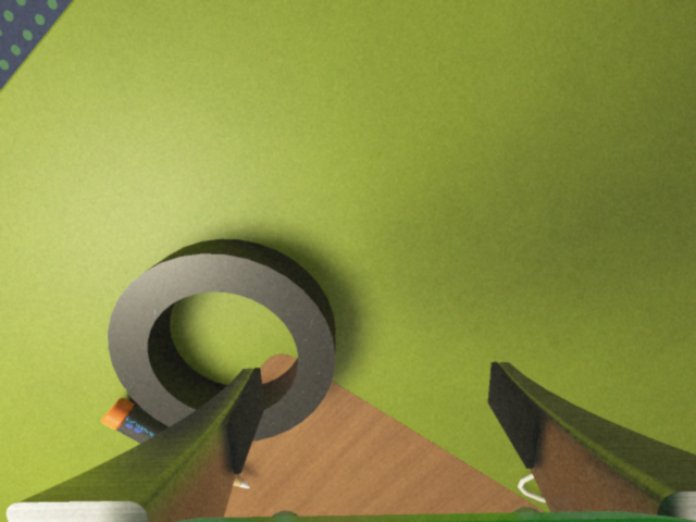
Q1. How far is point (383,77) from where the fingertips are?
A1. approx 13.0 centimeters

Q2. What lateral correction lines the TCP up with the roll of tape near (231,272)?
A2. Roughly 6.4 centimeters left for the roll of tape.

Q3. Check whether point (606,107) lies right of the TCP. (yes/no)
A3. Yes.

